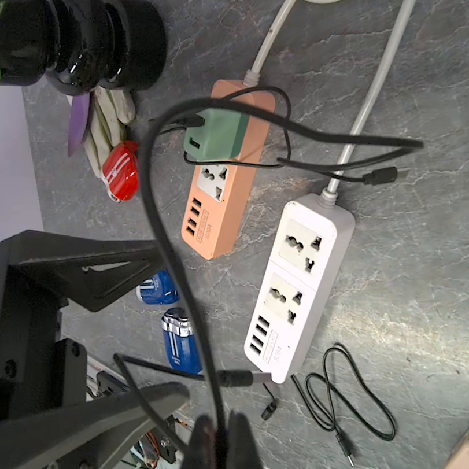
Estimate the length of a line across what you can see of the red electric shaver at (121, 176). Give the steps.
True size ~ 6.6 cm
Endpoints: (120, 144), (122, 201)
Size in pixels = sqrt((122 - 120)**2 + (201 - 144)**2) = 57 px
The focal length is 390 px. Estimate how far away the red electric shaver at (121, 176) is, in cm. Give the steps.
Depth = focal length * true size / size in pixels = 390 * 6.6 / 57 = 45.2 cm
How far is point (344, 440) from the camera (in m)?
0.35
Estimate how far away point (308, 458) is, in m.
0.38
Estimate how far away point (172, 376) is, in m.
0.52
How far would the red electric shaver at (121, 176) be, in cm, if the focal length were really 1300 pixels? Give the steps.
Depth = focal length * true size / size in pixels = 1300 * 6.6 / 57 = 150.5 cm
